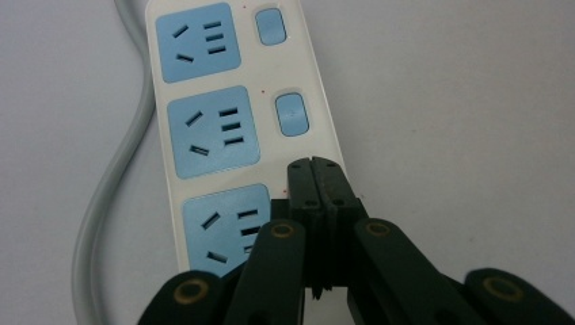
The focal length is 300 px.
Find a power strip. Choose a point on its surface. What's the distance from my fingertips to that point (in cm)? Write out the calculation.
Where the fingertips would meet: pixel (312, 182), depth ≈ 11.4 cm
Power strip: pixel (244, 117), depth ≈ 12.0 cm
Ahead = object depth - fingertip depth = 12.0 - 11.4 = 0.6 cm
Right of the fingertips ≈ -2.7 cm
Down from the fingertips ≈ -2.6 cm
Straight-line distance = sqrt(ahead^2 + right^2 + down^2) = sqrt(0.6^2 + (-2.7)^2 + (-2.6)^2) = 3.8 cm
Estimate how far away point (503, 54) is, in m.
0.155
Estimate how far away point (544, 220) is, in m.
0.137
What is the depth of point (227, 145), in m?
0.118
